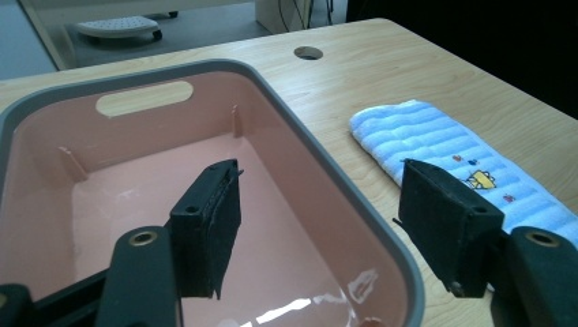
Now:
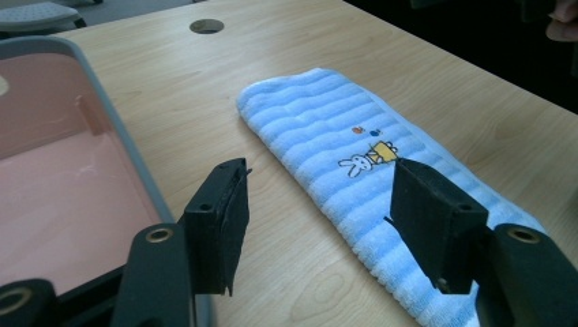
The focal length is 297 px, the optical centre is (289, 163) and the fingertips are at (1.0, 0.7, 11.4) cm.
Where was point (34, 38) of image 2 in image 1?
[222, 61]
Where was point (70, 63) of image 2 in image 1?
[242, 80]
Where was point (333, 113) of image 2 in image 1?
[434, 141]
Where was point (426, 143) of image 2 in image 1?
[519, 176]
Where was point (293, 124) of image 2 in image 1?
[403, 147]
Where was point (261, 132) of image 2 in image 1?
[375, 151]
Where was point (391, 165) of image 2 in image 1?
[490, 192]
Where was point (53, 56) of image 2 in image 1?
[231, 74]
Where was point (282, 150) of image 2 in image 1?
[396, 168]
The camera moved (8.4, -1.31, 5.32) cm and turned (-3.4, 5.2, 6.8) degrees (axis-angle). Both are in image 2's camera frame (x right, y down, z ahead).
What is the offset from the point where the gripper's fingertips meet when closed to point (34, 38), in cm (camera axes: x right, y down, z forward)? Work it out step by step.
In image 1: (222, 61)
Lens distortion: small
Corrected for the turn = (222, 61) rotated by (3.4, -5.2, -6.8) degrees = (178, 49)
Disparity in x = 178 - 34 = 144 px
Pixels from centre = 178 - 289 = -111 px
Depth = (focal length * move right - pixels from centre * move ahead) / disparity = (297 * 8.4 - (-111) * 5.32) / 144 = (2494.8 - (-590.52)) / 144 = 3085.32 / 144 = 21.4 cm
Right of the camera ~ -18.5 cm
Down from the camera ~ -9.1 cm
Offset = (right, down, depth) - fingertips = (-18.5, -9.1, 21.4) - (1.0, 0.7, 11.4) = (-19.5, -9.8, 10.0) cm
Would the fingertips close on that exact spot? no
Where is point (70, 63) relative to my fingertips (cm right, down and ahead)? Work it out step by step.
In image 1: (242, 80)
Lens distortion: small
Corrected for the turn = (242, 80) rotated by (3.4, -5.2, -6.8) degrees = (202, 67)
Disparity in x = 202 - 70 = 132 px
Pixels from centre = 202 - 289 = -87 px
Depth = (focal length * move right - pixels from centre * move ahead) / disparity = (297 * 8.4 - (-87) * 5.32) / 132 = (2494.8 - (-462.84)) / 132 = 2957.64 / 132 = 22.4 cm
Right of the camera ~ -16.8 cm
Down from the camera ~ -7.6 cm
Offset = (right, down, depth) - fingertips = (-16.8, -7.6, 22.4) - (1.0, 0.7, 11.4) = (-17.8, -8.3, 11.0) cm
Would the fingertips close on that exact spot? no
